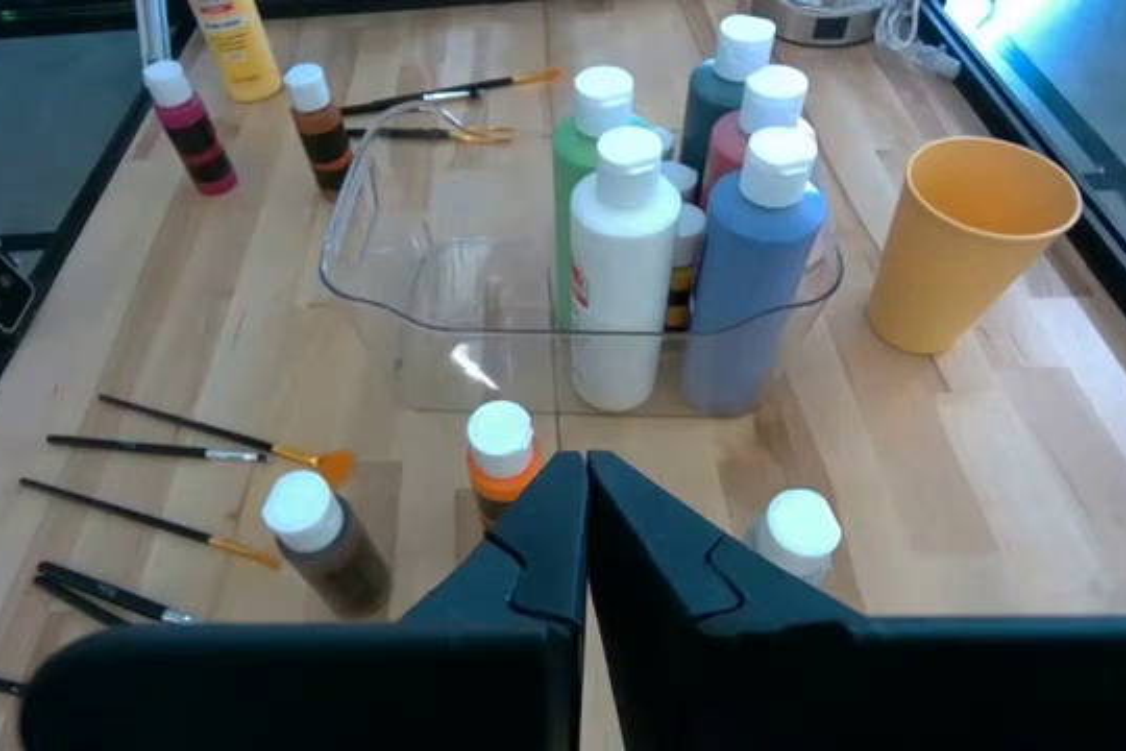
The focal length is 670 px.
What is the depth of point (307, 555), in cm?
26.7
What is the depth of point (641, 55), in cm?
62.8
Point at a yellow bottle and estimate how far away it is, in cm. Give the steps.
Location: (238, 42)
Edge pixels: (212, 55), (265, 36)
Size in pixels = √((265 − 212)² + (55 − 36)²) = 56 px
Actual size ≈ 4.9 cm
Depth = focal length × actual size ÷ size in pixels = 670 × 4.9 ÷ 56 = 58.6 cm
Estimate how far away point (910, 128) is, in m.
0.542
